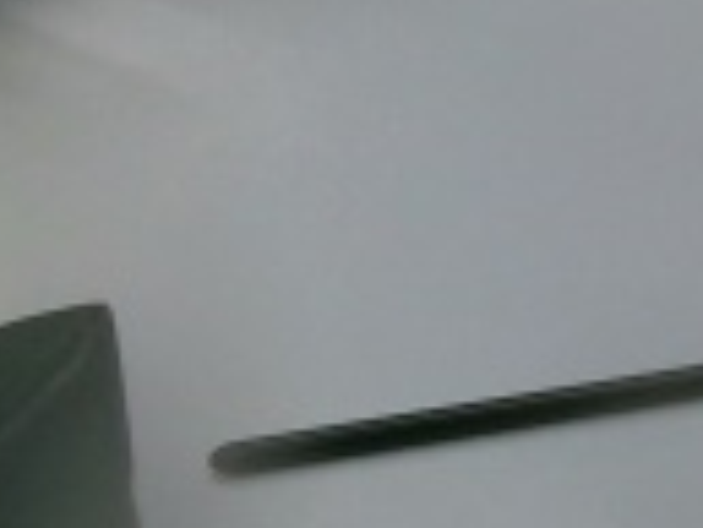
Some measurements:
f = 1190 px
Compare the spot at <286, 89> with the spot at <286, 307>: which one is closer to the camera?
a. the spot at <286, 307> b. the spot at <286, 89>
a.
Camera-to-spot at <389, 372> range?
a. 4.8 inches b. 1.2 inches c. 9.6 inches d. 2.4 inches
c.
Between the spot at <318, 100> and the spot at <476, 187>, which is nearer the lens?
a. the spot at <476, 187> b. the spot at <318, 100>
a.
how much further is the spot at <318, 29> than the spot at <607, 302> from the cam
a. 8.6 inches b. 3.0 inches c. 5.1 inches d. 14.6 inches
c.
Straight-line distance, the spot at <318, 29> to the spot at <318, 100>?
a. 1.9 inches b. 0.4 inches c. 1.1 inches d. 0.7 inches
a.
